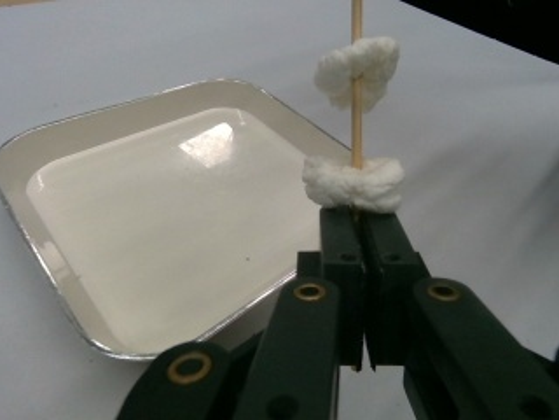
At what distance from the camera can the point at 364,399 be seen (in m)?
0.136

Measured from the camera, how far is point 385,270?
0.073 m

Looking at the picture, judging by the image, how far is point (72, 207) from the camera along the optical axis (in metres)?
0.190

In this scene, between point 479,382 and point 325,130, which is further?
point 325,130

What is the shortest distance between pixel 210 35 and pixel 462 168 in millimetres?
249

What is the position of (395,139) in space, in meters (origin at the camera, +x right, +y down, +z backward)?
(0.080, -0.049, -0.254)

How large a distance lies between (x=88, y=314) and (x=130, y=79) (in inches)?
7.54

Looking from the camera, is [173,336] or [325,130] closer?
[173,336]

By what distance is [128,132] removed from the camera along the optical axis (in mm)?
230

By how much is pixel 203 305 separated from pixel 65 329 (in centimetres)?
5.0

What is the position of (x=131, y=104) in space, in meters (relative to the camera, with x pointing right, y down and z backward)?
(-0.084, -0.061, -0.227)

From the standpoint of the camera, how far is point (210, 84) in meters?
0.251

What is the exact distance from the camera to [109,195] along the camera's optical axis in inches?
7.76

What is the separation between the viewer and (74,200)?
0.634ft

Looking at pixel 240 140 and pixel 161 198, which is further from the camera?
pixel 240 140

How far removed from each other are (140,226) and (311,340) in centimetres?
14.4

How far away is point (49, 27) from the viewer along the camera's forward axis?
0.332 m

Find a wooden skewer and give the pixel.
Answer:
[357, 79]
